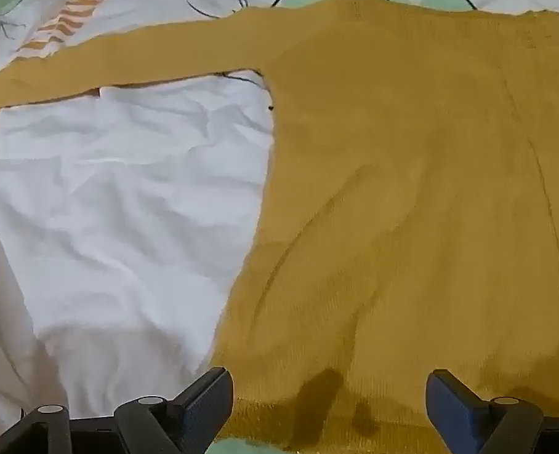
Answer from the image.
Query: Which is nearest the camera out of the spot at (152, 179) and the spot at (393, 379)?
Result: The spot at (393, 379).
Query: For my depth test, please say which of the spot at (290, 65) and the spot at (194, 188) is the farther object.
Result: The spot at (290, 65).
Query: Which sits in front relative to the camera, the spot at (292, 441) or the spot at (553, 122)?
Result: The spot at (292, 441).
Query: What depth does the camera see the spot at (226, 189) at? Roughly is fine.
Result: 12 inches.
